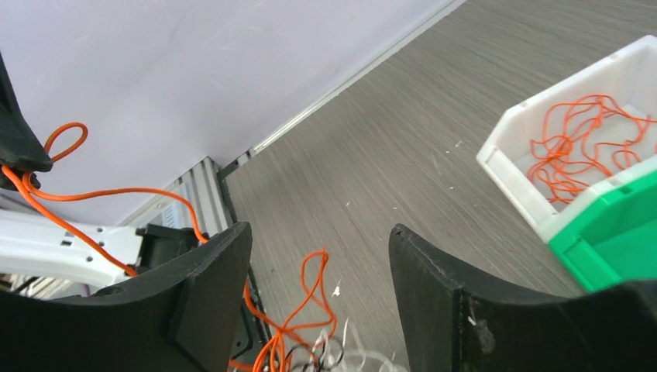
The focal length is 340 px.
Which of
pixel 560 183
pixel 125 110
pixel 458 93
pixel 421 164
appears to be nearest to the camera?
pixel 560 183

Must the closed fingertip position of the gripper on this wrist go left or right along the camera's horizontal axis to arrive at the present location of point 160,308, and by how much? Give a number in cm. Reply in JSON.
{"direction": "left", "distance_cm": 3.1}

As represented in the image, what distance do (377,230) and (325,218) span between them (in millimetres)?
83

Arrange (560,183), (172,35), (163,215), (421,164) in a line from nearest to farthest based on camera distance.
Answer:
(560,183), (421,164), (172,35), (163,215)

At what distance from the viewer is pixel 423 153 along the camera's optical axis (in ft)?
1.50

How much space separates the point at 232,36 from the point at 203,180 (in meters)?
0.27

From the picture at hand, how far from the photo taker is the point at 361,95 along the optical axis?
22.73 inches

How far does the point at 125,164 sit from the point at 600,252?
0.72 metres

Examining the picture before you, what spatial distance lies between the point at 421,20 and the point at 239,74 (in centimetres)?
37.5

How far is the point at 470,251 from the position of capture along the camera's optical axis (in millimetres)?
361

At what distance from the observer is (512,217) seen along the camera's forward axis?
36.0cm

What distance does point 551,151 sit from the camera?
36.3 cm

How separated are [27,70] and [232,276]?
57.2cm

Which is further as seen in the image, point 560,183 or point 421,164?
point 421,164

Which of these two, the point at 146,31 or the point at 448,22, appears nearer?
the point at 146,31

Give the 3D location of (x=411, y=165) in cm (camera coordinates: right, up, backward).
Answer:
(11.8, 3.4, -45.5)

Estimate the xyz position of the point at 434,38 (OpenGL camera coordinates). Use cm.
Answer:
(18.8, 25.9, -56.9)

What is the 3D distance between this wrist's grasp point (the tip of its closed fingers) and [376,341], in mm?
259

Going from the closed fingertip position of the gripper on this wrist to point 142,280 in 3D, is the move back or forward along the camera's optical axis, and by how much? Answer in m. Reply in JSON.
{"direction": "back", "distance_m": 0.066}

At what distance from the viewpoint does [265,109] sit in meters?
0.68

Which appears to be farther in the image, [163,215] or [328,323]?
[163,215]

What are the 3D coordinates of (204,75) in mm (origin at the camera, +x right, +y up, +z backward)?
(-211, 201, -586)

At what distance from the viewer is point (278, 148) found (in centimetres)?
60.6

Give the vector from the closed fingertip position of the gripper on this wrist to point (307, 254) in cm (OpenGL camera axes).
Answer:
(-1.9, -6.9, -30.7)

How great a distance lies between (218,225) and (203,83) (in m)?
0.26

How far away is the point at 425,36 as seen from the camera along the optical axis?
58.0cm

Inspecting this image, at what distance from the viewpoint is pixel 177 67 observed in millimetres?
559
